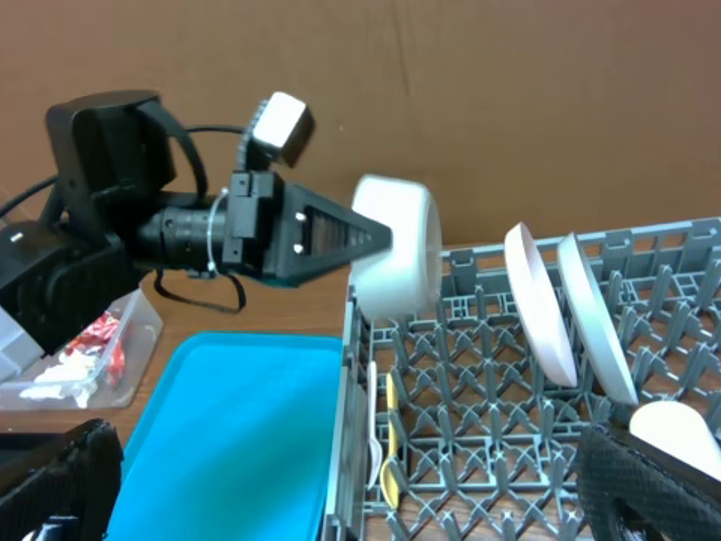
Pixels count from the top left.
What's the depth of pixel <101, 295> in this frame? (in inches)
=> 12.0in
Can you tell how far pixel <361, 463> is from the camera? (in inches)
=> 21.7in
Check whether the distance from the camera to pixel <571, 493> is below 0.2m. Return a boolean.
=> False
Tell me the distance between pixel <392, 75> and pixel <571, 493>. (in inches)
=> 20.0in
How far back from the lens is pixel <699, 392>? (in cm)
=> 53.7cm
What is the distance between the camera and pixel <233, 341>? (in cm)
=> 75.8cm
